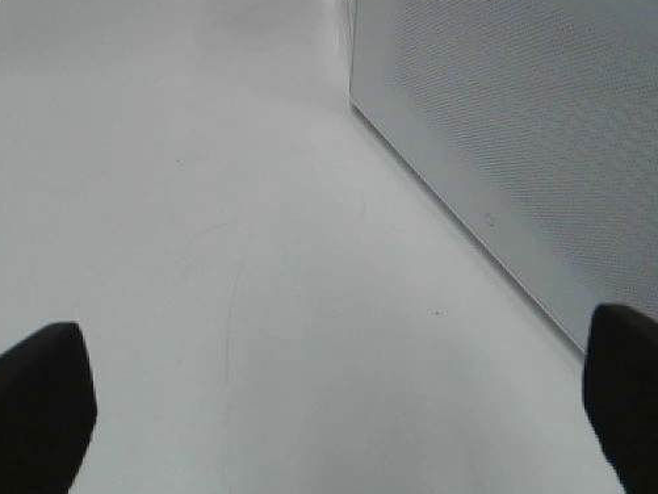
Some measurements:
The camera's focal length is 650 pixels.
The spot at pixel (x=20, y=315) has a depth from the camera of 42.3 cm.
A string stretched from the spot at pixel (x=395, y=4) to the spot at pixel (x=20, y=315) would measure 31.6 cm.
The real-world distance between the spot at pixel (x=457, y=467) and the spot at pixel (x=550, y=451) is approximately 5.6 cm.
